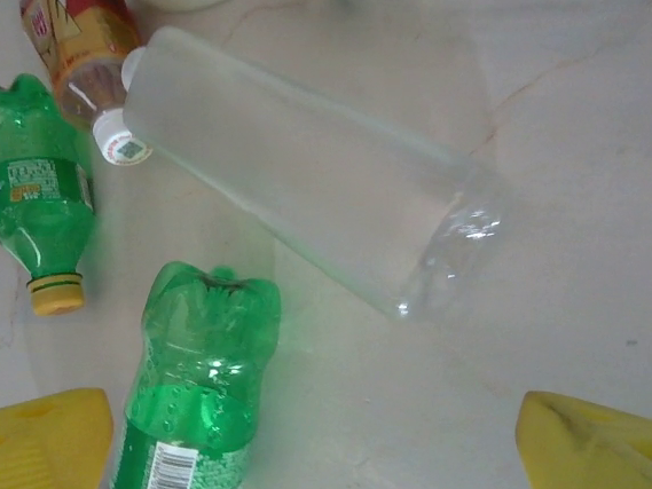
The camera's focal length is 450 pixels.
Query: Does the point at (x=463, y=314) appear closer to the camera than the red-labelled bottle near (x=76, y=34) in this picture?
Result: Yes
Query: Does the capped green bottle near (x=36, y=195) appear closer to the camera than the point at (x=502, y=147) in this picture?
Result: No
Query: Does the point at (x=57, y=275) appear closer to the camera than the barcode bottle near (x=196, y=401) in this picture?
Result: No
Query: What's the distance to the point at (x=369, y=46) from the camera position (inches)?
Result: It's roughly 8.3 inches from the lens.
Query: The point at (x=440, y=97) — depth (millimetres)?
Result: 191 millimetres, roughly.
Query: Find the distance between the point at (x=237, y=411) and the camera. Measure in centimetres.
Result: 19.3 centimetres.
